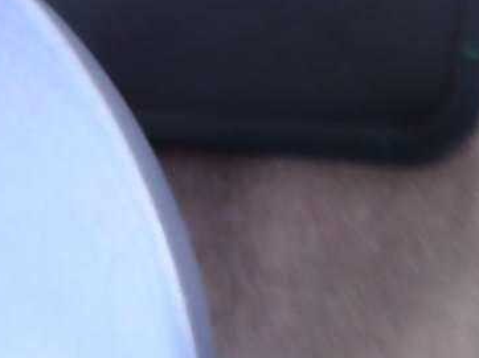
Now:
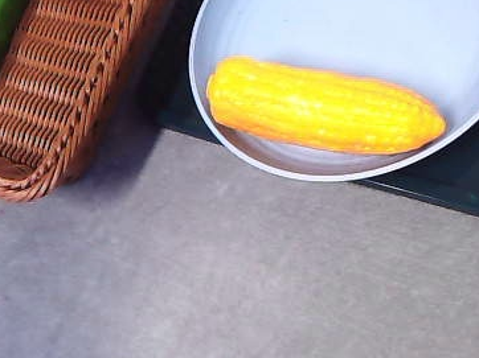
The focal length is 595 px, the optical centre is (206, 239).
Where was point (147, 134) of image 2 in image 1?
out of view
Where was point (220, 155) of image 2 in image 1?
hidden
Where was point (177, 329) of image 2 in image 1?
out of view
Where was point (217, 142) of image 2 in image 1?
hidden
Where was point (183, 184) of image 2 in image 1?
hidden
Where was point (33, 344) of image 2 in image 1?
out of view
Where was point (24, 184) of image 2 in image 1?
out of view
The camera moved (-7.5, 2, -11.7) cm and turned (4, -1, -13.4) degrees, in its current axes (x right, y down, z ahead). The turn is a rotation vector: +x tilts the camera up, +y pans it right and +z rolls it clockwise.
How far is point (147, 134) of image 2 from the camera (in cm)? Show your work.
In image 1: out of view, so can't triangulate
Depth by eye ~ 42.7 cm
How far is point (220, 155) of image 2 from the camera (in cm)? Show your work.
In image 1: hidden, so can't triangulate
Depth by eye ~ 40.1 cm
